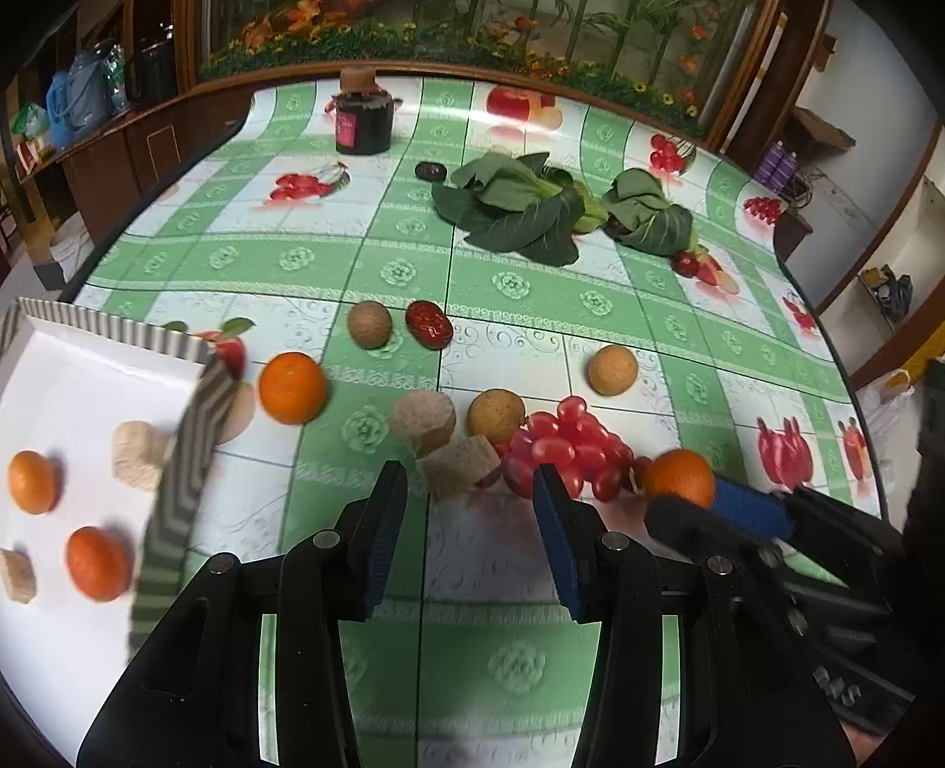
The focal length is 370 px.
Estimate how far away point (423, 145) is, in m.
0.327
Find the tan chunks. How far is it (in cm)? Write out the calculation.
Position in the image: (458, 464)
Edges: (424, 475), (496, 455)
Size in pixels = sqrt((496 - 424)**2 + (475 - 455)**2) = 75 px
Real size ~ 2.8 cm
Distance from the camera = focal length * real size / size in pixels = 370 * 2.8 / 75 = 13.8 cm
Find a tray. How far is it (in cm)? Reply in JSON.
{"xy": [177, 472], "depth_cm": 10.0}
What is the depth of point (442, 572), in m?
0.129
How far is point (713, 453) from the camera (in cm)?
18.1
